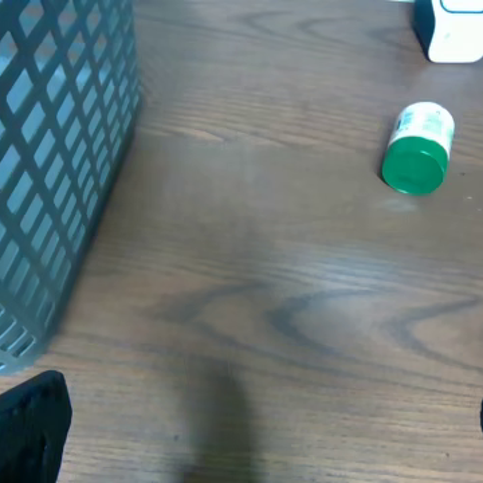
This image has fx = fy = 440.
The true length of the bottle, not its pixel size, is 4.0 inches.
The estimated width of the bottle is 2.4 inches.
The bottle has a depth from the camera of 17.7 inches.
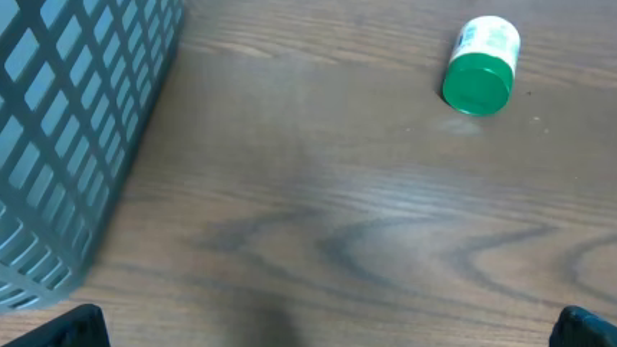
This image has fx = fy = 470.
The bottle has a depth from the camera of 17.7 inches.
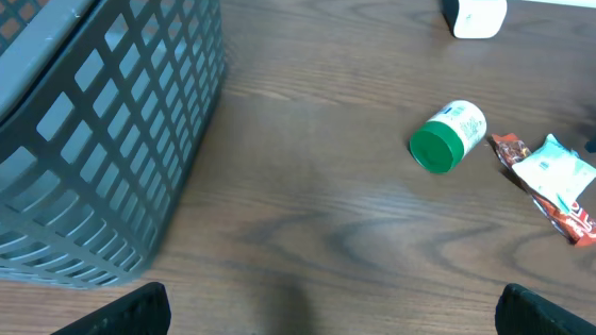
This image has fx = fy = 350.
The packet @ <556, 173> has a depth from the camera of 17.4 inches.
